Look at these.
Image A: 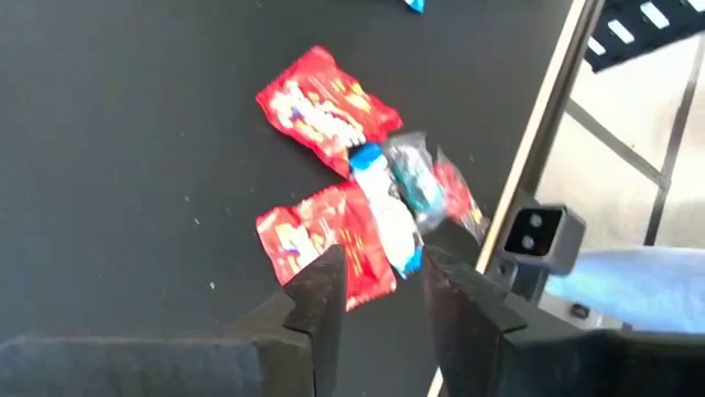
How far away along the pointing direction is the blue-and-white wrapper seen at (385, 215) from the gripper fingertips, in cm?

~12.6 centimetres

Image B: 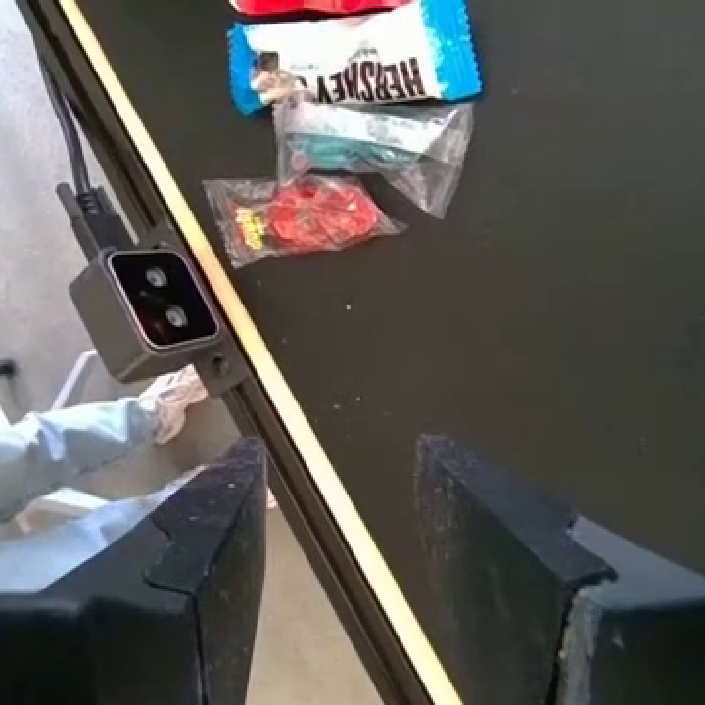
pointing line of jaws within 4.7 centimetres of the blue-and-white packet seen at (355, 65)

No

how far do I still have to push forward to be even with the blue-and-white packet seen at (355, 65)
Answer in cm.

~14.4 centimetres

